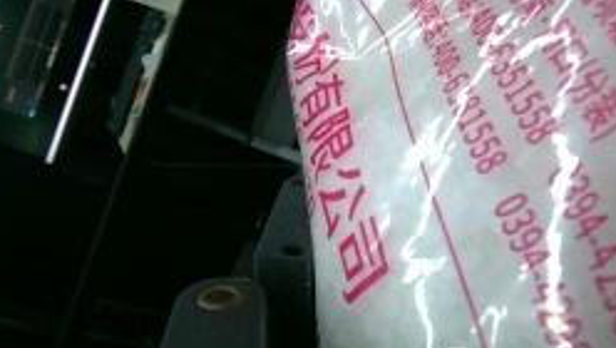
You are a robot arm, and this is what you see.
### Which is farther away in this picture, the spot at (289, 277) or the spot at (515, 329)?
The spot at (289, 277) sits farther back.

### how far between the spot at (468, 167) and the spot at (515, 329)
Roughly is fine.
Roughly 2 cm in a straight line.

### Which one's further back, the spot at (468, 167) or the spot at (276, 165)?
The spot at (276, 165) is deeper.

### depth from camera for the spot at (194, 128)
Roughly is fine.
174 cm or so.

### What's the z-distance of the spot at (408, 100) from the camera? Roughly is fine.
Close to 7 cm.

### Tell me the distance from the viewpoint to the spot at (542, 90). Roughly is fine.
6 cm.

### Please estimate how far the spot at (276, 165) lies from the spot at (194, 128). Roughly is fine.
Approximately 28 cm.

